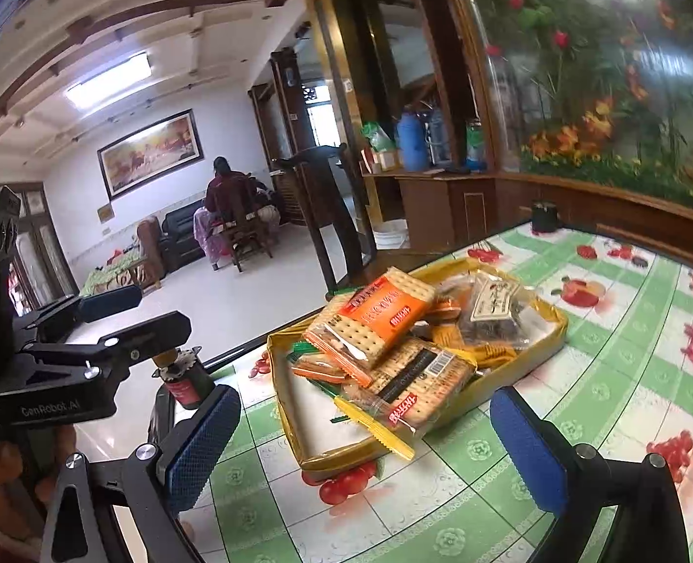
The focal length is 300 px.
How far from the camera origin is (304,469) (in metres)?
0.20

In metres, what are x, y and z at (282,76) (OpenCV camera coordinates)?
(-0.843, -2.606, 3.121)

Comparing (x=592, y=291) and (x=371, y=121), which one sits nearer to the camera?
(x=592, y=291)

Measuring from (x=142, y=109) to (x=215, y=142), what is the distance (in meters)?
1.53

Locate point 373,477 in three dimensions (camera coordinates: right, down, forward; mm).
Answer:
(19, 153, 199)

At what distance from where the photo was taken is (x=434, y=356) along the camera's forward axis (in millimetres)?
227

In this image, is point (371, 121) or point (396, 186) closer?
point (371, 121)

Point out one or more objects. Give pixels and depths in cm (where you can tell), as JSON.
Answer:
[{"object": "orange cracker pack", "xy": [379, 321], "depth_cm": 24.8}, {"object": "dark-banded cracker pack", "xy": [423, 383], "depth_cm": 20.9}, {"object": "person", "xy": [225, 191], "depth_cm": 286.7}, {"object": "white label", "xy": [497, 305], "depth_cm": 24.1}, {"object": "gold tray", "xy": [305, 451]}]

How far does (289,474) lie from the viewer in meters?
0.22

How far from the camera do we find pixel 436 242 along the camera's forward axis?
1.67 meters

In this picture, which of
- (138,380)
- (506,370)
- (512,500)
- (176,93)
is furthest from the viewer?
(176,93)

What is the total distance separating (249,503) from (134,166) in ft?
17.77

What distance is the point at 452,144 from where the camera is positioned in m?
1.44

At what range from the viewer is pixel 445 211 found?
150.1 cm

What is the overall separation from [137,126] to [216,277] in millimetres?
3243

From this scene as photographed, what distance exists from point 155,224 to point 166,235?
0.905 ft

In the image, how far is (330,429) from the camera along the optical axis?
0.25 metres

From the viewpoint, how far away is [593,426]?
0.17 metres
